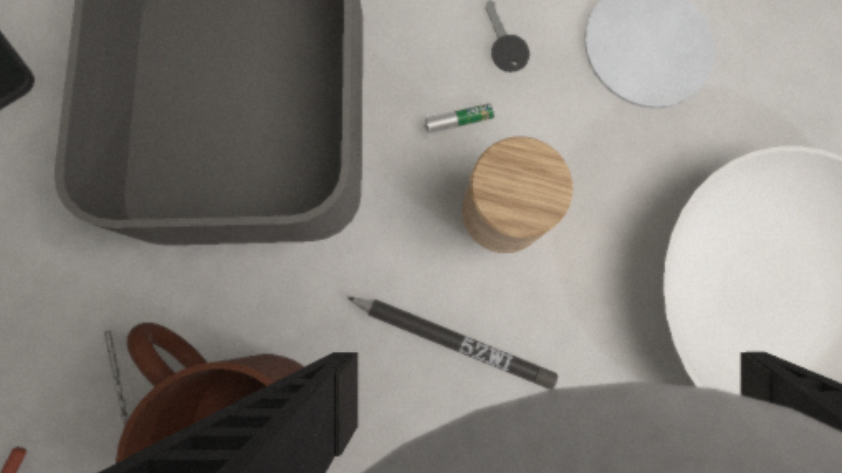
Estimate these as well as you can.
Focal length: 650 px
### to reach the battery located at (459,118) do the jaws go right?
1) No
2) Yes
1

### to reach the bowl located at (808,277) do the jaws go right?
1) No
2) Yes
2

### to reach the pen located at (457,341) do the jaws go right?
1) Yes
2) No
2

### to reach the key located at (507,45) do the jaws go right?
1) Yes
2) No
2

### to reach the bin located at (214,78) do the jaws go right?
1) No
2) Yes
1

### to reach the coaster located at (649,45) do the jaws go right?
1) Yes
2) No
1

